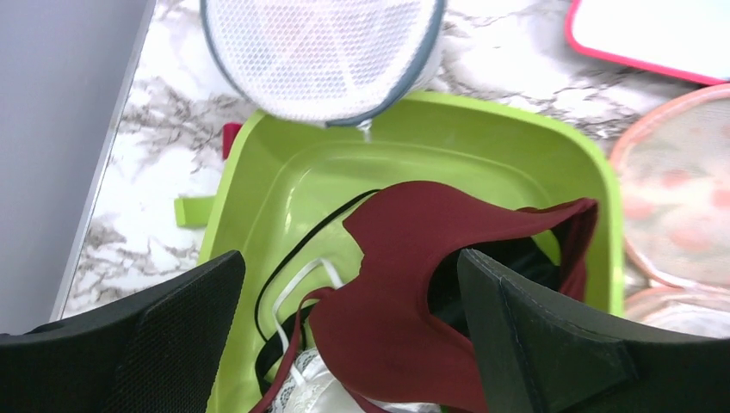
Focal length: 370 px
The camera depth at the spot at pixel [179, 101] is 367 mm.
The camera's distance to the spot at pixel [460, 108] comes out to 266 mm.
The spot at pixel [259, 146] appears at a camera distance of 288 mm.
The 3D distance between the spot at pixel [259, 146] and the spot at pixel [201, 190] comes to 100 mm.
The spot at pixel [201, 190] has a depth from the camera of 349 mm.
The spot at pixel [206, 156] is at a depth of 355 mm.
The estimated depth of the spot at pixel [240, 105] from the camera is 362 mm.
